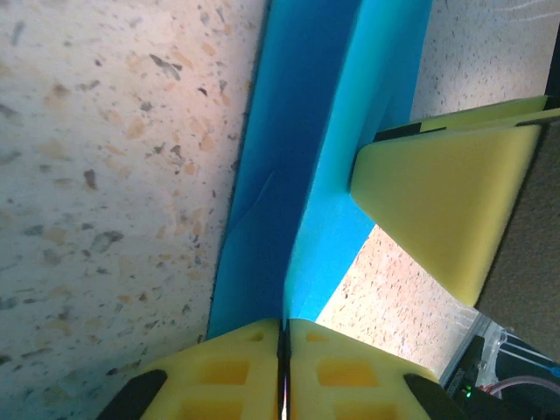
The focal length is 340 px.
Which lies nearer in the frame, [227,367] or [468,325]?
[227,367]

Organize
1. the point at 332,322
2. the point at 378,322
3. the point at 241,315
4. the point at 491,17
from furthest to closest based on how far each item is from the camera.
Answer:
the point at 491,17, the point at 378,322, the point at 332,322, the point at 241,315

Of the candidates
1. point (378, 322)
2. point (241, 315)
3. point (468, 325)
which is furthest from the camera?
point (468, 325)

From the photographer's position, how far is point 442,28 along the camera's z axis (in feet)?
0.52

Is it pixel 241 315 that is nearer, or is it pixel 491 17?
pixel 241 315

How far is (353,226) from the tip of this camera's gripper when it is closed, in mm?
50

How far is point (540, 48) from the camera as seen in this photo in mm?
356

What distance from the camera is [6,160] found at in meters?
0.05

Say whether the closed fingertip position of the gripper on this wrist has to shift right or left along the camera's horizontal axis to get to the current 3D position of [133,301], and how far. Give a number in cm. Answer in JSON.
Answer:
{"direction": "left", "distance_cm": 3.2}

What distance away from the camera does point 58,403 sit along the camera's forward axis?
2.50 inches

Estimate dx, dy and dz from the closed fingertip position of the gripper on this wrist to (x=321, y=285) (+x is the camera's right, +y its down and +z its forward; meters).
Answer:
(0.014, -0.007, 0.029)

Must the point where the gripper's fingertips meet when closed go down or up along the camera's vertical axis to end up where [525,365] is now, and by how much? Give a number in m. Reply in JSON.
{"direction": "down", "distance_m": 0.224}

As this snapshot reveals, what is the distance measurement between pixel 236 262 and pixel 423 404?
5.0 centimetres

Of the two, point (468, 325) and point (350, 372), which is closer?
point (350, 372)

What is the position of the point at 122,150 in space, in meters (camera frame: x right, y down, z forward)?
(-0.029, -0.011, 0.063)

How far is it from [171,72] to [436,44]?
140 millimetres

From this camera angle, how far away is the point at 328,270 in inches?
4.83

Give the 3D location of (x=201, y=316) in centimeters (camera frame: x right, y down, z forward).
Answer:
(-2.0, 2.7, 8.5)

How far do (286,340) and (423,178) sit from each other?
4.8cm

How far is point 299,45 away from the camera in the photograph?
0.08 metres

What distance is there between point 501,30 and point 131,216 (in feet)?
0.92

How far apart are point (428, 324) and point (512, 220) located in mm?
209

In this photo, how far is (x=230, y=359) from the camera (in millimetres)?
69

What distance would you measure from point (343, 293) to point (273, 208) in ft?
0.22

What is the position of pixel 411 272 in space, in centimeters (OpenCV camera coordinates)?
(7.5, 3.6, 19.4)

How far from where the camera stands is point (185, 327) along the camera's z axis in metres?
0.08

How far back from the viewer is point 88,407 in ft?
0.22
